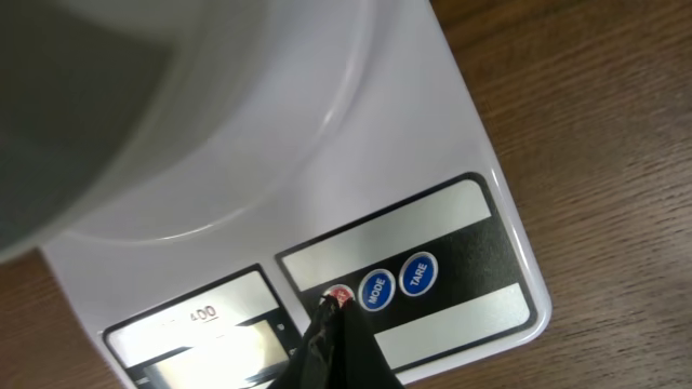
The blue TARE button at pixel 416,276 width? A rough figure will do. 1 cm
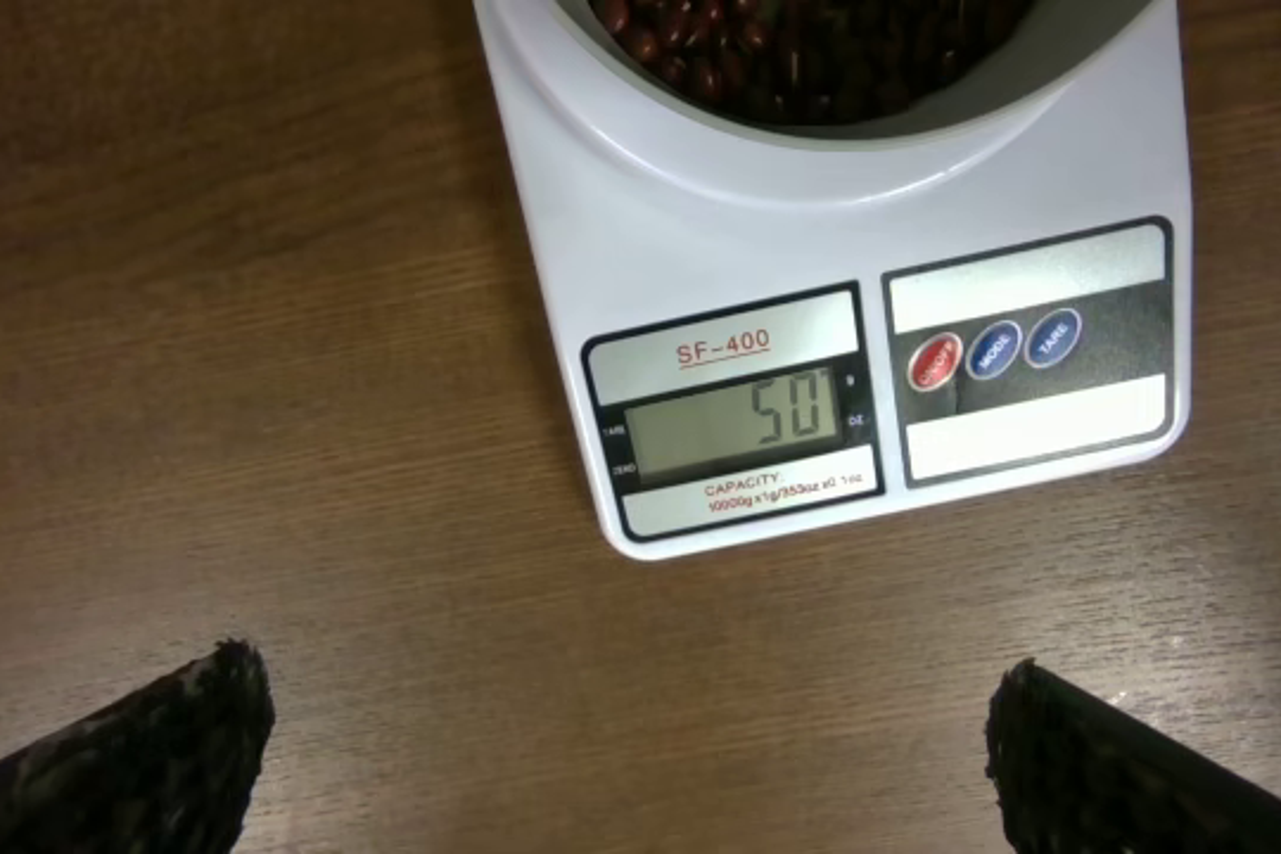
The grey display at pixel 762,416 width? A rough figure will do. 2 cm
